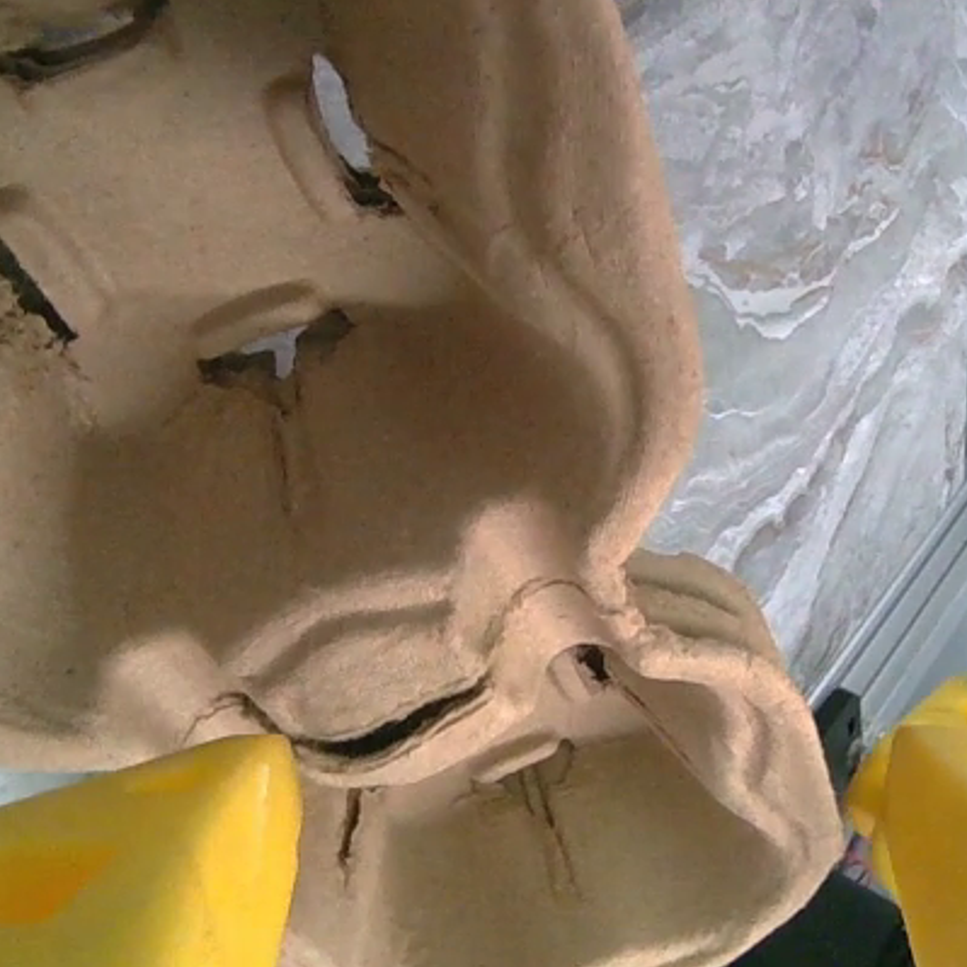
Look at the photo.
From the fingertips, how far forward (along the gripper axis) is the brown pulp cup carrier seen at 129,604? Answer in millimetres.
The brown pulp cup carrier seen at 129,604 is 22 mm ahead.
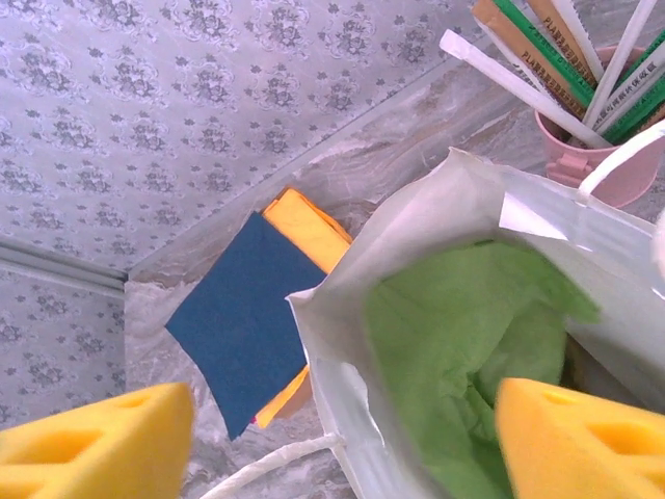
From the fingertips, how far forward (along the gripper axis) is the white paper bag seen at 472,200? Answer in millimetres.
The white paper bag seen at 472,200 is 136 mm ahead.
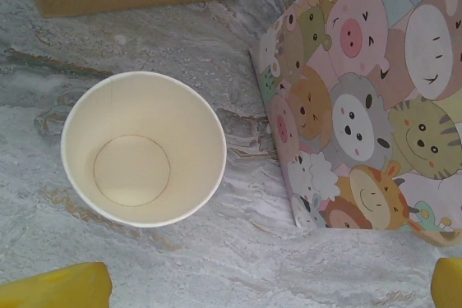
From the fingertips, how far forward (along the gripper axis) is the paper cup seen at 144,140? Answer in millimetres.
The paper cup seen at 144,140 is 188 mm ahead.
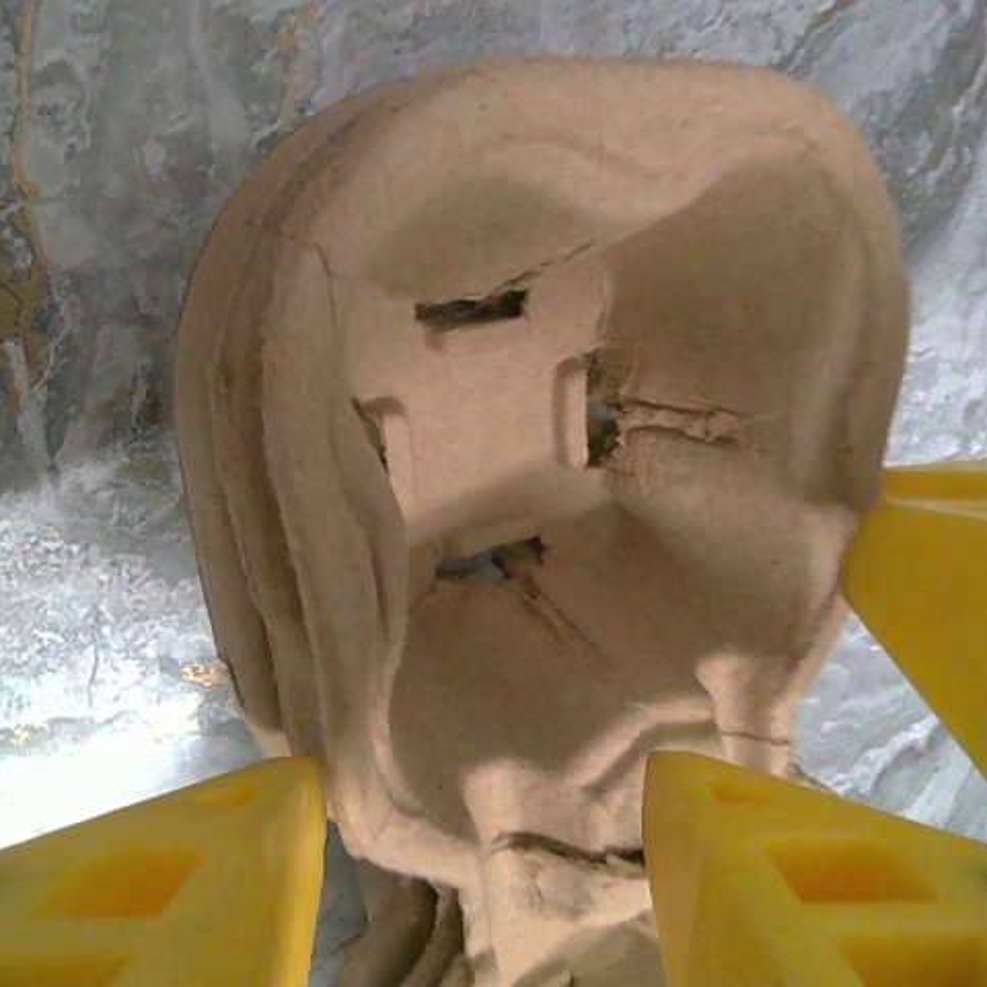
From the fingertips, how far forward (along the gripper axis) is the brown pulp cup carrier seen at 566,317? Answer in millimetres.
The brown pulp cup carrier seen at 566,317 is 74 mm ahead.
